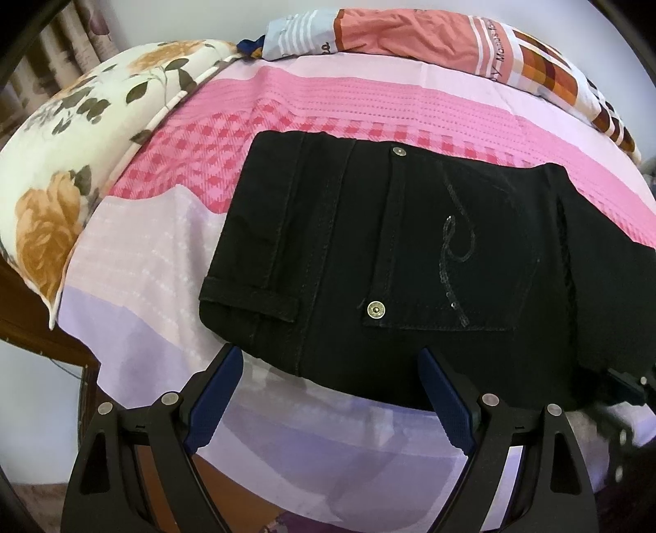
### closest to cam between point 499,453 and the black pants located at 410,253?
Pretty sure it's point 499,453.

### Is point 354,488 nearer to the point the photo was taken from than the back pocket located at 447,246?
yep

### Compute the depth of point 333,71 in camera coordinates.
0.311 m or so.

### how far is it the black pants located at 410,253 to the back pocket located at 447,246
Around 0.026 m.

